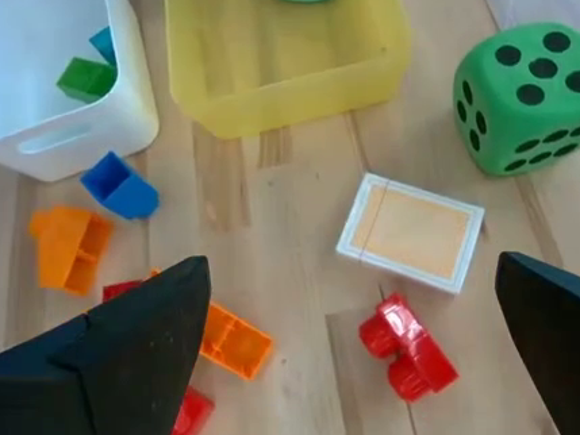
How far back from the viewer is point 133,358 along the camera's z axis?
73 millimetres

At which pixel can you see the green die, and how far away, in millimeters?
(529, 95), 262 millimeters

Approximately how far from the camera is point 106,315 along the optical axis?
7.7cm

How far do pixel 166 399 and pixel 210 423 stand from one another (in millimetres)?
254

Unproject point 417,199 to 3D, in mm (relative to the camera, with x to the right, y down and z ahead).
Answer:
(93, -13, 317)

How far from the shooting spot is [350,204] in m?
0.35

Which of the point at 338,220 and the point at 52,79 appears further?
the point at 52,79

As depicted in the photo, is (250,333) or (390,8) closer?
(250,333)

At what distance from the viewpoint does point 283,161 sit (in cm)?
37.1

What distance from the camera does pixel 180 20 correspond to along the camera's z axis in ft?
1.27

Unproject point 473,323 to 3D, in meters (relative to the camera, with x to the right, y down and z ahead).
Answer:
(0.128, 0.074, 0.299)

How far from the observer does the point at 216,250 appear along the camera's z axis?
14.01 inches

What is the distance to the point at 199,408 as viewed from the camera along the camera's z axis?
30.2cm

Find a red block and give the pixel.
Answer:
[407, 346]

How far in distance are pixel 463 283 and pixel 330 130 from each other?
0.541ft

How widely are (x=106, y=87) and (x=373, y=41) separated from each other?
0.789 feet

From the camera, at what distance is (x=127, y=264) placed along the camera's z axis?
0.37m

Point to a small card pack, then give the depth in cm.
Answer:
(413, 231), 31.0 cm

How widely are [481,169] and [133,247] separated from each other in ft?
0.94

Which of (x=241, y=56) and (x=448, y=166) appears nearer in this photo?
(x=448, y=166)
